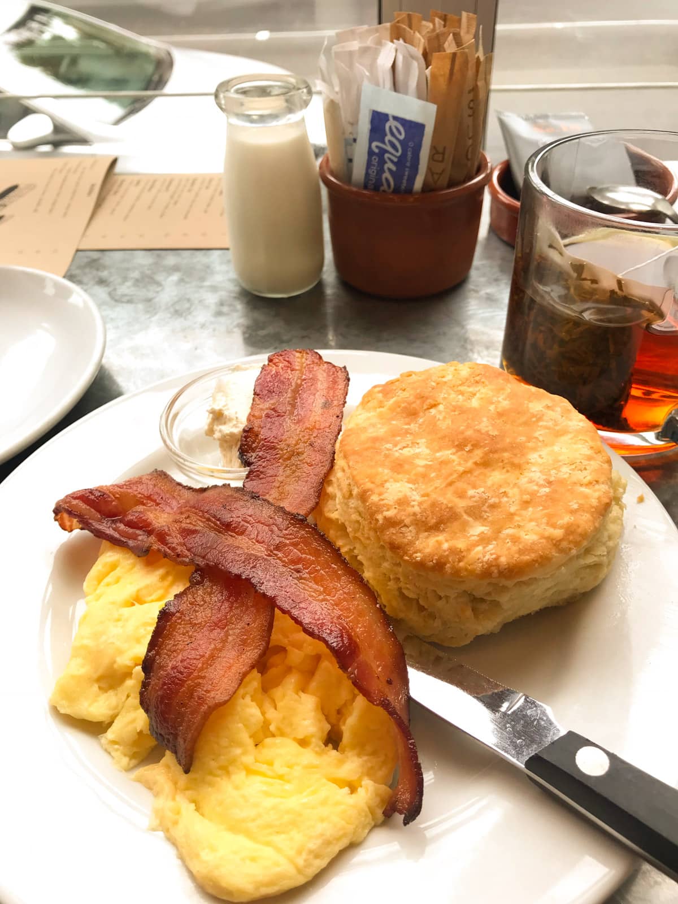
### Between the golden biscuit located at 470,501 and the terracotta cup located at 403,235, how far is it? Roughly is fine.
Roughly 17 centimetres.

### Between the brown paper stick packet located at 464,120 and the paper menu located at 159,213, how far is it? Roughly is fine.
Roughly 20 centimetres.

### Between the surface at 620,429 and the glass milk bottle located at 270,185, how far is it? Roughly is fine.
Roughly 19 centimetres.

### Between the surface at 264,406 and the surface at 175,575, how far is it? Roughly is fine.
Roughly 7 centimetres.

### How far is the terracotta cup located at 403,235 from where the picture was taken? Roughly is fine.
Roughly 43 centimetres.

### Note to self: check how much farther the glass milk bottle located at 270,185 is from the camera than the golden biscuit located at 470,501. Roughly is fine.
Roughly 13 centimetres.

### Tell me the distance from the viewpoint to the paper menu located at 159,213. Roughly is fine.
Roughly 54 centimetres.

